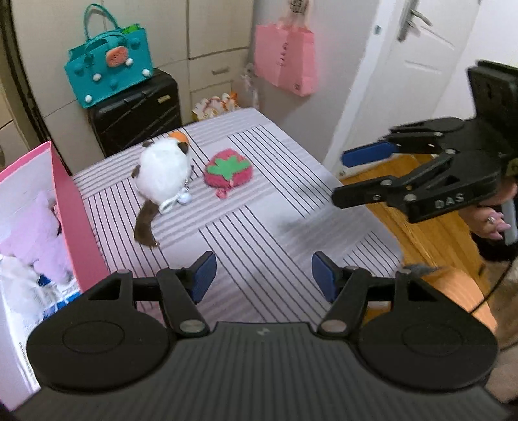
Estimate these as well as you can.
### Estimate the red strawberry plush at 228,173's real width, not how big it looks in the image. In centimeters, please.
6.3 cm

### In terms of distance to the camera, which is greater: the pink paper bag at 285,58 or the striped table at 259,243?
the pink paper bag

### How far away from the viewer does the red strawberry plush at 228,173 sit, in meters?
0.319 m

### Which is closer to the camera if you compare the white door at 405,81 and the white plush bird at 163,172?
the white plush bird

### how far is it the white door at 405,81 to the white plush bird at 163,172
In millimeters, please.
1094 mm

